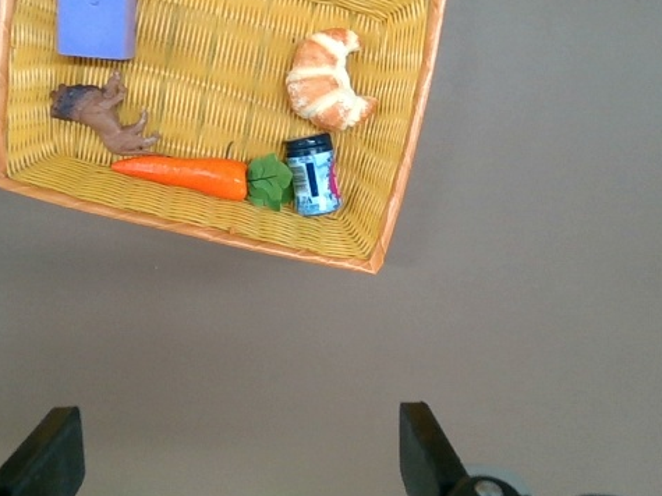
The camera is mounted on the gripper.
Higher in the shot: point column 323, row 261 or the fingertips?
In the shot, point column 323, row 261 appears higher than the fingertips.
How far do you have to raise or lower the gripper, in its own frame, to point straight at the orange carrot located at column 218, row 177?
About 5.3 cm up.
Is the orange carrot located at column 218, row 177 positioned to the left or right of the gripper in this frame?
The answer is left.
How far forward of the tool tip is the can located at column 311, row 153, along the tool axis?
Around 37.7 cm forward.
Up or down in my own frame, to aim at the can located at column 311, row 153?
I'd say up.
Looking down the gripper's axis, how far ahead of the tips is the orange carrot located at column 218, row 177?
38.8 cm more.
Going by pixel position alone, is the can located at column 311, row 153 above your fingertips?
Yes.
